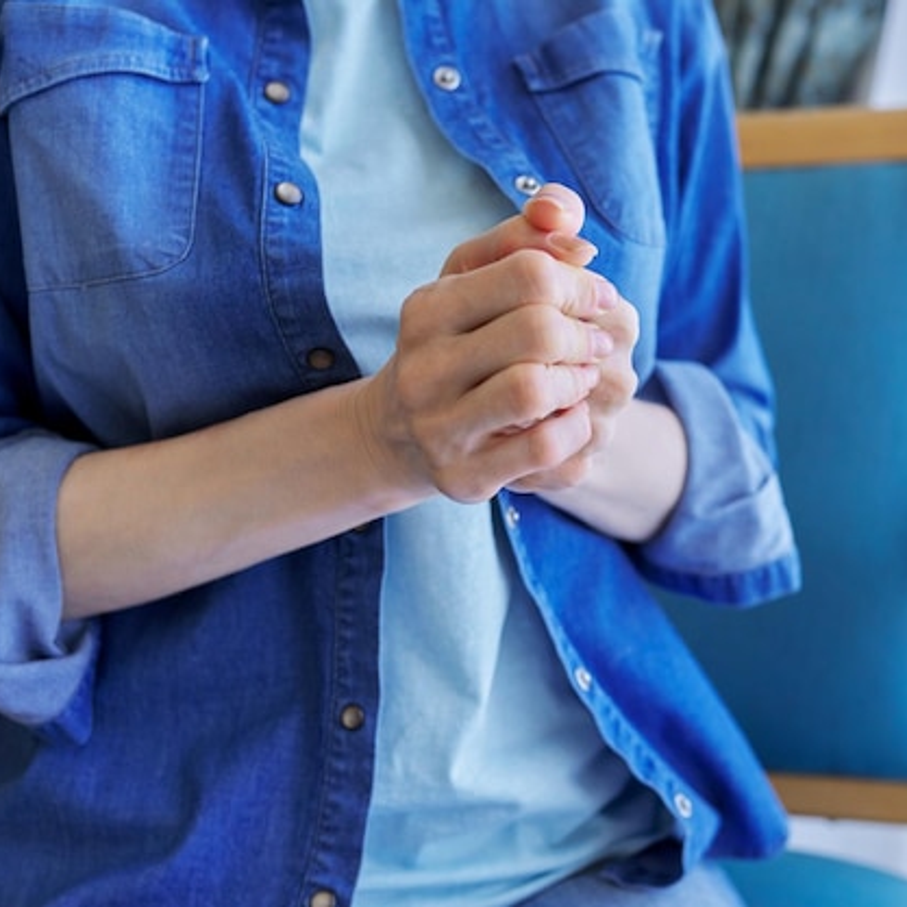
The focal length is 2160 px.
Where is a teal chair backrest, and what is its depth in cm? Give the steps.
Position in the image: (855, 468)
Endpoints: (842, 773), (873, 164)
Apparent span = sqrt((873 - 842)**2 + (773 - 164)**2) = 610 px
True span ~ 40.8 cm
Depth = focal length * true span / apparent span = 2160 * 40.8 / 610 = 144.5 cm
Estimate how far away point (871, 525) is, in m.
1.45
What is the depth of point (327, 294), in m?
1.09
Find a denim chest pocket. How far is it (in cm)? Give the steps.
Position in the image: (603, 116)
Endpoints: (577, 20), (638, 242)
Apparent span = sqrt((638 - 577)**2 + (242 - 20)**2) = 230 px
True span ~ 12.5 cm
Depth = focal length * true span / apparent span = 2160 * 12.5 / 230 = 117.4 cm
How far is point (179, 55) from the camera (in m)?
1.10
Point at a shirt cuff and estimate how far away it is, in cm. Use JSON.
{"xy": [7, 584], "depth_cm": 106.5}
